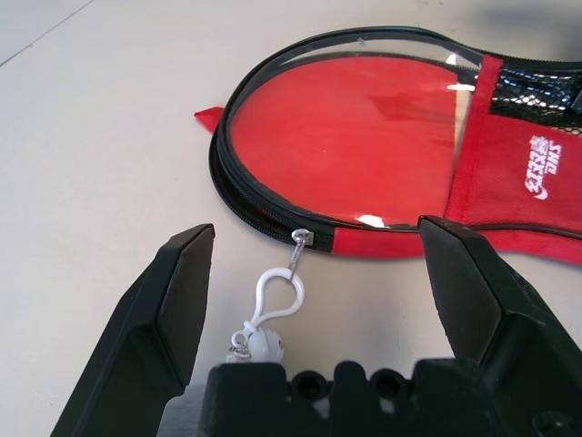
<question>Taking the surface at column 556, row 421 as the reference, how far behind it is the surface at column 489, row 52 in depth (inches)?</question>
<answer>7.7in</answer>
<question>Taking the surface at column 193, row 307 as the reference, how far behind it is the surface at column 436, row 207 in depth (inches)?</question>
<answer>3.1in</answer>
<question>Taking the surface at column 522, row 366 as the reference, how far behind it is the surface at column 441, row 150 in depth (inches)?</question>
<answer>4.9in</answer>
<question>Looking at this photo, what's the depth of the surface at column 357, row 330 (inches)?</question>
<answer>6.7in</answer>
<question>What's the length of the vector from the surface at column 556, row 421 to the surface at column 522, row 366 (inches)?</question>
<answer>0.5in</answer>
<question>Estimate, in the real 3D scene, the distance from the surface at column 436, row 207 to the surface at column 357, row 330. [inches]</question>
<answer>2.8in</answer>
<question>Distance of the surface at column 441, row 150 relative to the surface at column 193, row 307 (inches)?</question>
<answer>6.3in</answer>
